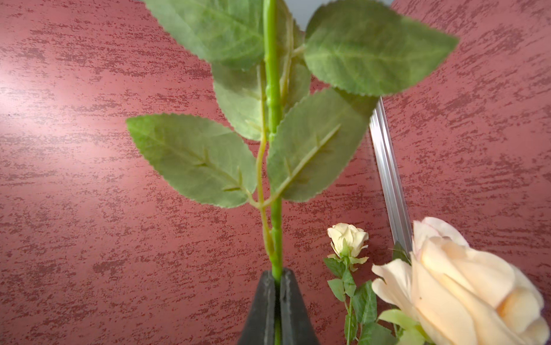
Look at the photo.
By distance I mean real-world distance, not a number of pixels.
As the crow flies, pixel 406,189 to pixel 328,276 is 282 millimeters.
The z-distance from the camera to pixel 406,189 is 501 millimeters.
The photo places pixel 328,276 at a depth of 435 millimeters.
